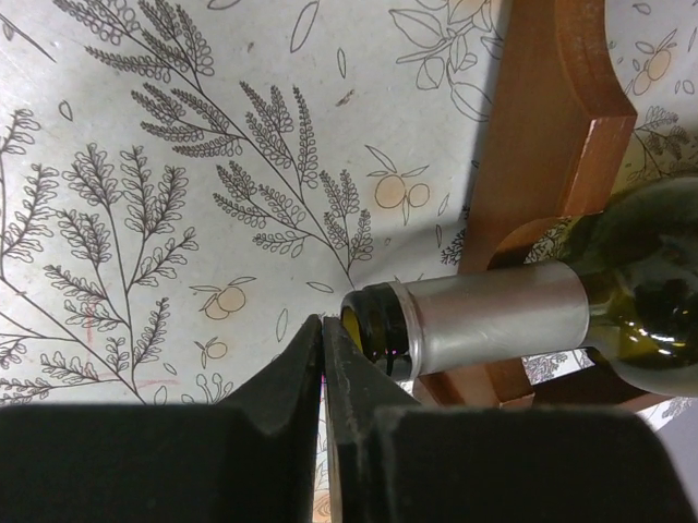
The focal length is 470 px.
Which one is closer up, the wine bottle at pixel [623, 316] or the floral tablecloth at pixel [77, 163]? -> the floral tablecloth
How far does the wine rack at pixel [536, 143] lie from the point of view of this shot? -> 12.8 centimeters
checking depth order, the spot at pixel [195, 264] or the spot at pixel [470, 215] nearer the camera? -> the spot at pixel [195, 264]
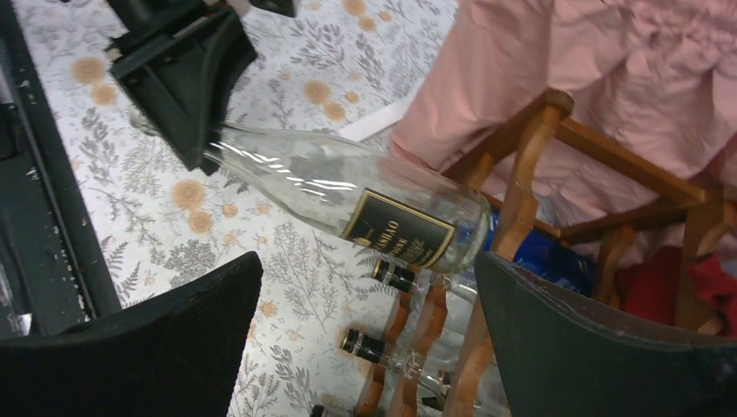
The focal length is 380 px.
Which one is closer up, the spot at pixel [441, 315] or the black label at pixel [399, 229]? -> the black label at pixel [399, 229]
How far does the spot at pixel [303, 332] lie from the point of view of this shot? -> 48.8 centimeters
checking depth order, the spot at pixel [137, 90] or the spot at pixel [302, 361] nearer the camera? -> the spot at pixel [137, 90]
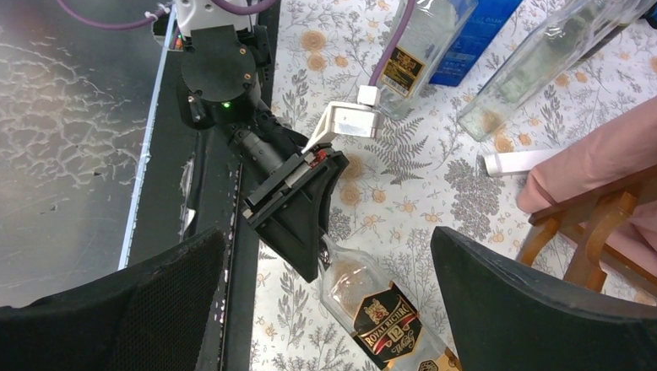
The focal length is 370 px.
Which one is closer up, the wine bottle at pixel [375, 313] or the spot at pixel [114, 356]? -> the spot at pixel [114, 356]
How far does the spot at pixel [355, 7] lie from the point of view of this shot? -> 60.2 centimeters
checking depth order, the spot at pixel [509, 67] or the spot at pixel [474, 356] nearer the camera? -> the spot at pixel [474, 356]
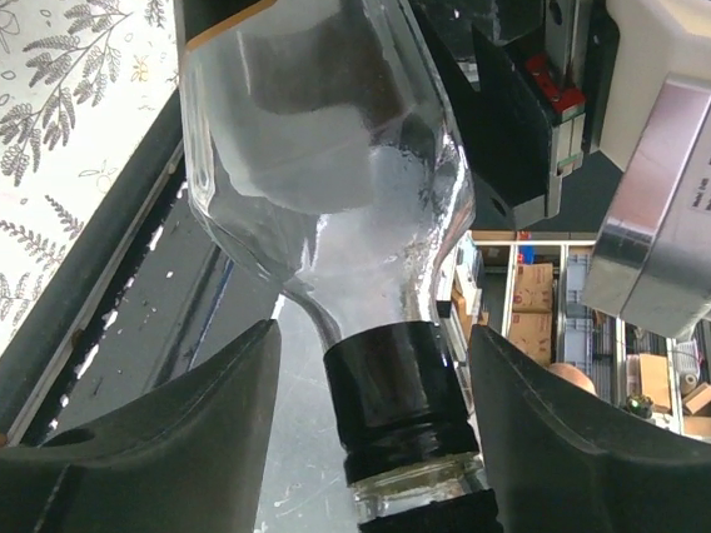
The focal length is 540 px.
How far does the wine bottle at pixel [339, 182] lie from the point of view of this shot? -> 11.8 centimeters
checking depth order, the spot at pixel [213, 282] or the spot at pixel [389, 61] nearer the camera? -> the spot at pixel [389, 61]
